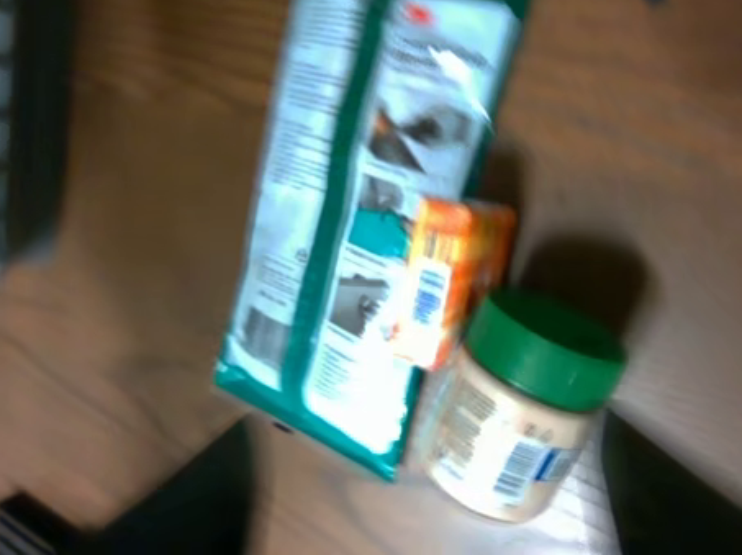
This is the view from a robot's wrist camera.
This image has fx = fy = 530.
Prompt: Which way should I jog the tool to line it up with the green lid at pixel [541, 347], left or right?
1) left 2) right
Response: 2

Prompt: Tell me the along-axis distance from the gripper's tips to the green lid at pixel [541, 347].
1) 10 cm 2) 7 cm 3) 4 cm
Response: 1

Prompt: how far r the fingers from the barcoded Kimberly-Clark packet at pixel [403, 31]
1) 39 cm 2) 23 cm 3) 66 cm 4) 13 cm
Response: 2

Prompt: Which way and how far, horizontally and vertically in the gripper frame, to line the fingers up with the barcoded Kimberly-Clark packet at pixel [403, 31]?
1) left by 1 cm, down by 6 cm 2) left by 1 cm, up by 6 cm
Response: 2

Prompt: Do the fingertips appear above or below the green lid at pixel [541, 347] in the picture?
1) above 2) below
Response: 2

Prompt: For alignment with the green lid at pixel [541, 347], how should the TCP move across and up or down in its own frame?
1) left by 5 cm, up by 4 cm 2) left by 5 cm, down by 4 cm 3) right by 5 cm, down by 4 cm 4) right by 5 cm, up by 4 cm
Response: 3

